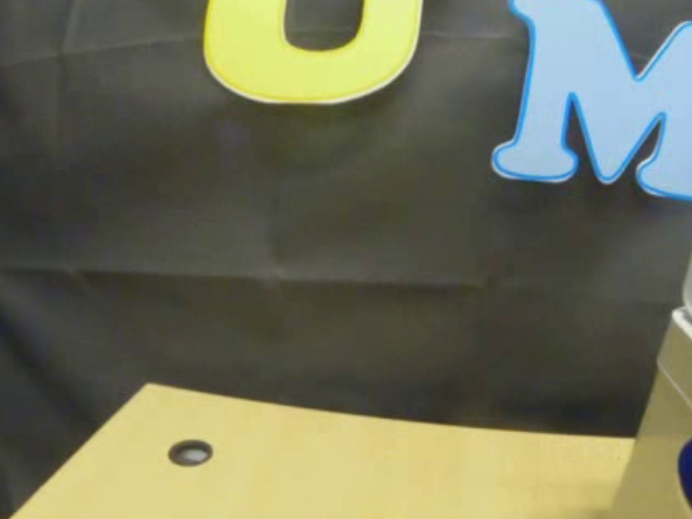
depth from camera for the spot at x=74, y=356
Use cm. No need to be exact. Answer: 83
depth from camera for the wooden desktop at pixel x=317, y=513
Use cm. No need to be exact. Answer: 55
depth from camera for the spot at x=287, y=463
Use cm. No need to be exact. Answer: 65
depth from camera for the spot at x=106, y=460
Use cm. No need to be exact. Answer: 62
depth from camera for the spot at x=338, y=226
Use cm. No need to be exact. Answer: 74
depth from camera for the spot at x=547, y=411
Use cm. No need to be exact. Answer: 77
